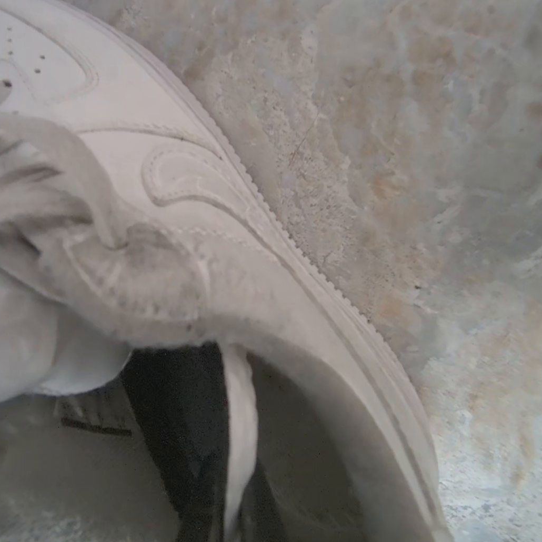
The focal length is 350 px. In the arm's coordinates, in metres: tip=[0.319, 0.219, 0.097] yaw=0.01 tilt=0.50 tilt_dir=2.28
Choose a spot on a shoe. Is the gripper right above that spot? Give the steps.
Shoe: pixel (88, 176)
Where the gripper would land: (287, 362)
Gap right in the picture ≈ -0.030 m
Gap up in the picture ≈ 0.070 m
Picture right, in the arm's axes = (cos(yaw), sin(yaw)) = (cos(0.01), sin(0.01)) = (1.000, 0.010)
Picture up, in the arm's axes = (-sin(yaw), cos(yaw)) = (-0.010, 1.000)
Move = gap right * picture right + gap up * picture up = -0.030 * (1.000, 0.010) + 0.070 * (-0.010, 1.000) = (-0.031, 0.070) m
Goal = tip + move = (0.319, 0.219) + (-0.031, 0.070) = (0.288, 0.289) m
Length of the move = sqrt((-0.031)^2 + 0.070^2) = 0.077 m
Lined up (within 0.02 m)? 0.077 >= 0.02, so no
